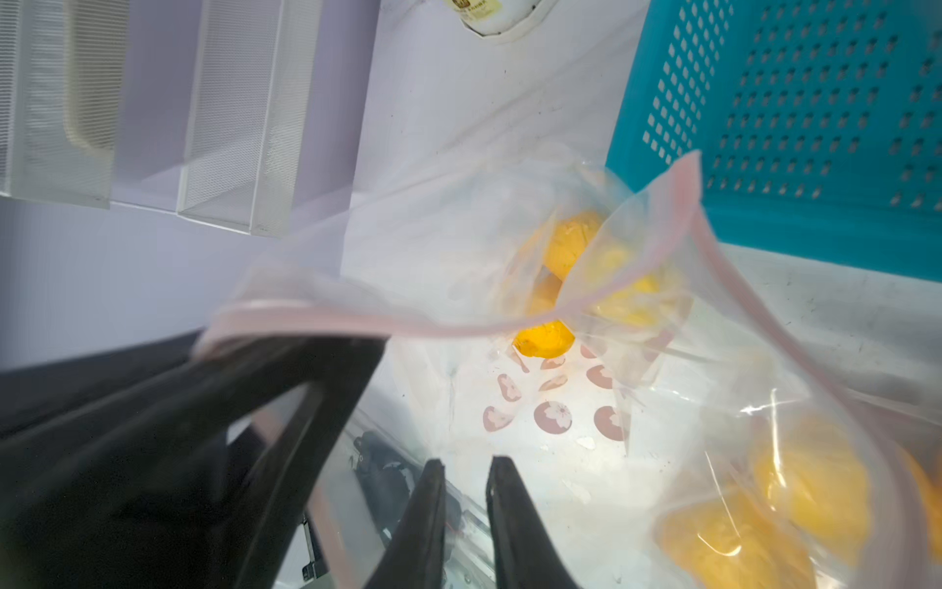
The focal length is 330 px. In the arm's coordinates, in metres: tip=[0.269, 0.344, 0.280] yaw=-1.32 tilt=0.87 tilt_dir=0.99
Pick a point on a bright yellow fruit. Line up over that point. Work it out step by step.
Bright yellow fruit: at (721, 538)
Going straight down, the gripper lands at: (645, 385)
Error right in the image ~ 0.047 m
Error up in the image ~ -0.088 m
Image right, in the arm's axes = (cos(yaw), sin(yaw)) = (cos(-1.32), sin(-1.32)) = (0.248, -0.969)
Image up, in the arm's axes = (-sin(yaw), cos(yaw)) = (0.969, 0.248)
Move = error right * image right + error up * image up = 0.047 * (0.248, -0.969) + (-0.088) * (0.969, 0.248) = (-0.074, -0.067) m
New position = tip + move = (0.269, 0.344) + (-0.074, -0.067) = (0.195, 0.277) m
Length of the move = sqrt((-0.074)**2 + (-0.067)**2) = 0.100 m
Already lined up (within 0.02 m)? 0.100 >= 0.02, so no
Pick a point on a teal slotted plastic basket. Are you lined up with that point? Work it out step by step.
Teal slotted plastic basket: at (799, 91)
Going straight down, the gripper lands at: (645, 385)
Error right in the image ~ 0.115 m
Error up in the image ~ 0.208 m
Image right, in the arm's axes = (cos(yaw), sin(yaw)) = (cos(-1.32), sin(-1.32)) = (0.248, -0.969)
Image up, in the arm's axes = (-sin(yaw), cos(yaw)) = (0.969, 0.248)
Move = error right * image right + error up * image up = 0.115 * (0.248, -0.969) + 0.208 * (0.969, 0.248) = (0.230, -0.060) m
New position = tip + move = (0.269, 0.344) + (0.230, -0.060) = (0.499, 0.284) m
Length of the move = sqrt(0.230**2 + (-0.060)**2) = 0.238 m
Lined up (within 0.02 m)? 0.238 >= 0.02, so no
